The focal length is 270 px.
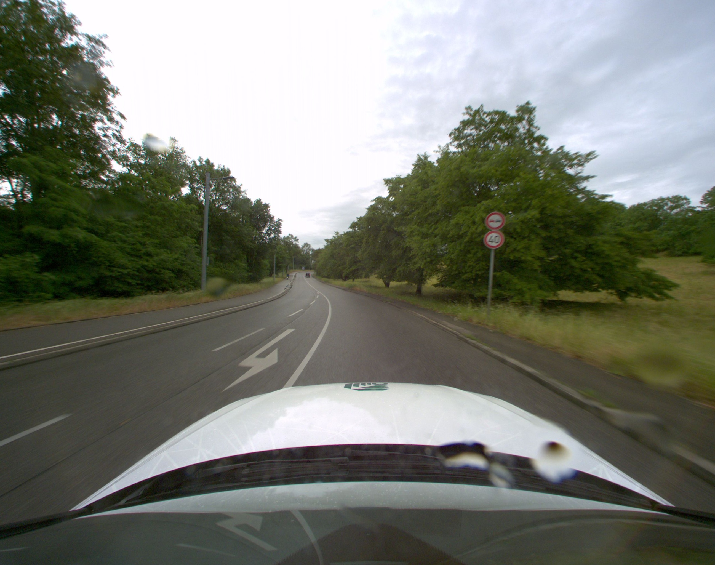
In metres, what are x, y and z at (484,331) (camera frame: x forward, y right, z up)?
(7.47, 3.41, -1.39)

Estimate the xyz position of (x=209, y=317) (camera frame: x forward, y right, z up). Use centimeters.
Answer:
(1173, -671, -158)

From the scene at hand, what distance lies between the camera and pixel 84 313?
31.8 ft

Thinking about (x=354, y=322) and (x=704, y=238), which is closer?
(x=354, y=322)

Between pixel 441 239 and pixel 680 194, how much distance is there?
286 feet

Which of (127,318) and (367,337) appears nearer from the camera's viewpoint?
(367,337)

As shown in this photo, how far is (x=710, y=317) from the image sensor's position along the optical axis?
9474mm

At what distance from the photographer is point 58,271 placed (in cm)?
1230

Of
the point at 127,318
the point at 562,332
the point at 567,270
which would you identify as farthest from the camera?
the point at 567,270

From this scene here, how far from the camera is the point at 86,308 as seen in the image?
33.1 feet

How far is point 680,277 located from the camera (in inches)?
1132

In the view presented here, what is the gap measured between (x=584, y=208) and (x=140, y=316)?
63.6 feet

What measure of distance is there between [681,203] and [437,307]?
8914cm

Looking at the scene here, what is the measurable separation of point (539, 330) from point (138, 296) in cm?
1891

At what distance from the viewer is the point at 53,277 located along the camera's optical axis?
10.5 m

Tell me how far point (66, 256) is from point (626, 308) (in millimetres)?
26410

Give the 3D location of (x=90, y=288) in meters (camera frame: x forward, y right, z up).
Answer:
(13.06, -13.26, -0.35)

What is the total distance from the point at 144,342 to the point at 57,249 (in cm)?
978

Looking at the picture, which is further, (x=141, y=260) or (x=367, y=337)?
(x=141, y=260)

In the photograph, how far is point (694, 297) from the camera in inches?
767

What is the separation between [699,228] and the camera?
53381 millimetres

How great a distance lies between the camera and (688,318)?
384 inches

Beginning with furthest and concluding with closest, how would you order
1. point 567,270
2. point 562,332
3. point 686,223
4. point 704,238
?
point 686,223
point 704,238
point 567,270
point 562,332
